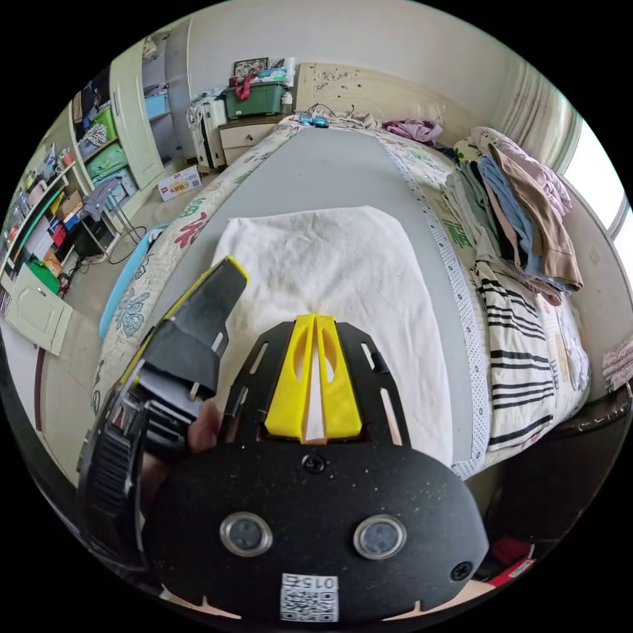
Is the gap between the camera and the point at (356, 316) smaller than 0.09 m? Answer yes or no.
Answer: no
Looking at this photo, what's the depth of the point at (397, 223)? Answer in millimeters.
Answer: 277 mm
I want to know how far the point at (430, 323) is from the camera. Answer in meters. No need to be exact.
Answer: 0.23 m
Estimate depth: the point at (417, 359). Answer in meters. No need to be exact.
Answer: 0.21 m
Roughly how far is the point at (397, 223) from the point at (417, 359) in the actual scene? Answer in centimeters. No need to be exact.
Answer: 23 cm
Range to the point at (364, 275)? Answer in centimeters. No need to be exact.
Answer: 23 cm
